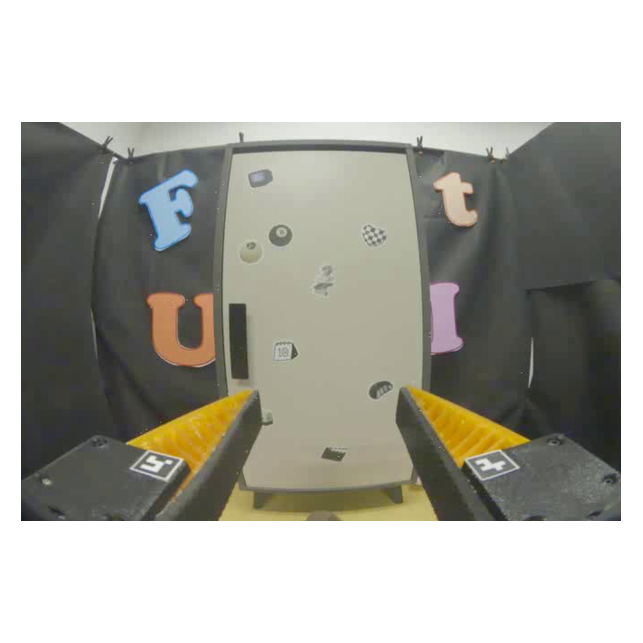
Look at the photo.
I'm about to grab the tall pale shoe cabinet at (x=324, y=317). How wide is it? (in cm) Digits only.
34.8
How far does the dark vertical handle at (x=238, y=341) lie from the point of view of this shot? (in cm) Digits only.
46.8
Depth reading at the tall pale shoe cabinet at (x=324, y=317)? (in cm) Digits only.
49.0
